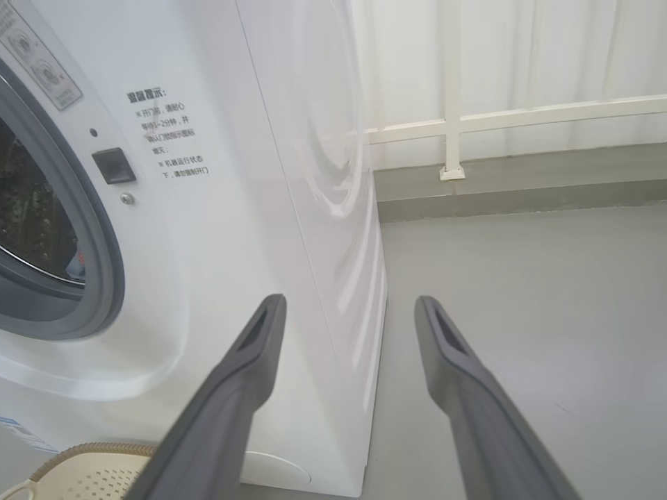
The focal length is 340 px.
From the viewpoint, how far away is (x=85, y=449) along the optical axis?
42.1 centimetres

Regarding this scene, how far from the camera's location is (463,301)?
0.732 meters

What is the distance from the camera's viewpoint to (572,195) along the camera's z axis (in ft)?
3.081

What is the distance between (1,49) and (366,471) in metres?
0.568

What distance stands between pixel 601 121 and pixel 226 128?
1292 mm

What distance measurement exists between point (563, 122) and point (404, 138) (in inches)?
19.99

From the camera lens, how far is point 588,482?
39.3 cm

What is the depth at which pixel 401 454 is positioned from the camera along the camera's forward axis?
18.78 inches

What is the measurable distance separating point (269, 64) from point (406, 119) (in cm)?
96.3

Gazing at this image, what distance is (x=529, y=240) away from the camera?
87.4cm

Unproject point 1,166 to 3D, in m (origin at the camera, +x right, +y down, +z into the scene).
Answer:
(-0.402, -0.102, 0.415)

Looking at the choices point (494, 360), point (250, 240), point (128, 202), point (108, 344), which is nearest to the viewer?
point (250, 240)

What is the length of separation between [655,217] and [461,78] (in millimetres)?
643

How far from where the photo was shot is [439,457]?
0.462m

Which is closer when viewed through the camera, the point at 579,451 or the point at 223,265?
the point at 223,265

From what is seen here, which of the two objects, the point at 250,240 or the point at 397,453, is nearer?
the point at 250,240

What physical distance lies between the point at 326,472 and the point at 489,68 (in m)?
1.093

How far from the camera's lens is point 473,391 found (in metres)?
0.072

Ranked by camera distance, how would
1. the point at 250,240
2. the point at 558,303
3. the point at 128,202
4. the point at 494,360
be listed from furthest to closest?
the point at 558,303 → the point at 494,360 → the point at 128,202 → the point at 250,240

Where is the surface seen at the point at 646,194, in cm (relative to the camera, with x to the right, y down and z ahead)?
(84.6, -15.1, 89.2)

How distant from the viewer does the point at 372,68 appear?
105.1cm

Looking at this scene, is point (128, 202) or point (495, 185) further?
point (495, 185)

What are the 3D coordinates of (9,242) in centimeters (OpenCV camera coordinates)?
(-41.9, -1.0, 43.8)
